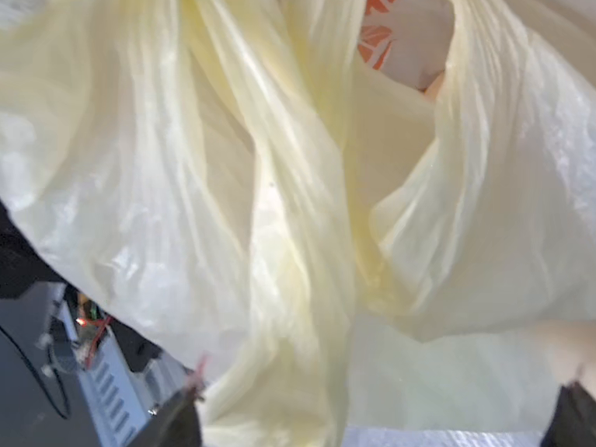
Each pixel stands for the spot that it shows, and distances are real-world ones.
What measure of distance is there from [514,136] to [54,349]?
0.486 meters

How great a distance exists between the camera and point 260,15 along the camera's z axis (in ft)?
0.271

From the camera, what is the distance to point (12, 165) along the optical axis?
0.099m

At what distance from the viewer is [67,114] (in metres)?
0.095

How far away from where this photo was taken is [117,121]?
3.82 inches

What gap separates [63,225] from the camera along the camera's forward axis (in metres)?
0.107

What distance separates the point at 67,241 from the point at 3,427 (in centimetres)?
49.6

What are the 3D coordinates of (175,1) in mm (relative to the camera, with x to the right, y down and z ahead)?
(-19, -33, 82)

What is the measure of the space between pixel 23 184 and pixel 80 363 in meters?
0.400

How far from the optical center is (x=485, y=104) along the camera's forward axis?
96mm

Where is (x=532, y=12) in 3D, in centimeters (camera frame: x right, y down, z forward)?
(4.5, -3.7, 9.0)

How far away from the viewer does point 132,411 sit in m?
0.428

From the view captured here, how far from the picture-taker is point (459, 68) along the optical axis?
0.094m

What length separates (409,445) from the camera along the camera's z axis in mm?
288

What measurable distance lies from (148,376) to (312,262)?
35.8 centimetres

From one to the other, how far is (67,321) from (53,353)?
31 millimetres

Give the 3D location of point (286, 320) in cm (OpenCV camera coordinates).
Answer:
(-0.1, 1.5, 9.8)

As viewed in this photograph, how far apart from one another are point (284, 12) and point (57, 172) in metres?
0.049
